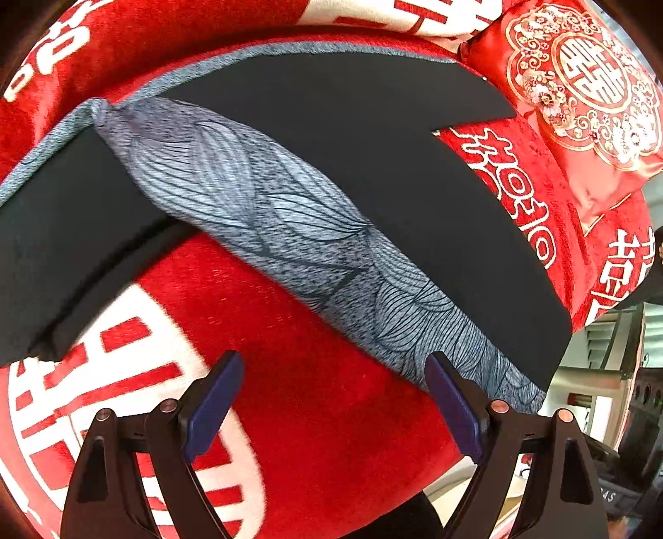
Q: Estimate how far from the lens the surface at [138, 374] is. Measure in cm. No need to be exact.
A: 10 cm, roughly.
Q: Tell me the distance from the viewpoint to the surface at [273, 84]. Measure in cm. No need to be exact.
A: Depth: 15 cm.
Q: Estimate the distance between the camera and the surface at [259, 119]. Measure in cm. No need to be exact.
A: Approximately 14 cm.
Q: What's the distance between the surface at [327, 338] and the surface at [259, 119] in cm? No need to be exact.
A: roughly 14 cm
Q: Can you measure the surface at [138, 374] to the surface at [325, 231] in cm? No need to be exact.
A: About 13 cm.
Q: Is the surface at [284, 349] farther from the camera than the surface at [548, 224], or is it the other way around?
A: Looks like the surface at [548, 224].
